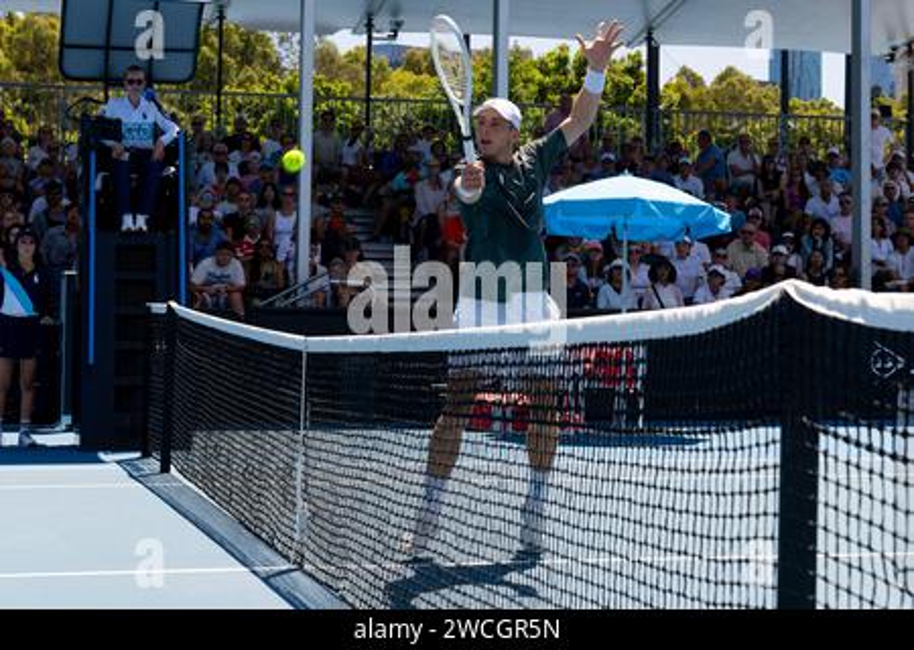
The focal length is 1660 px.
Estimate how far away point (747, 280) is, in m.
16.91
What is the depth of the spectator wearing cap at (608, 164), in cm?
1945.3
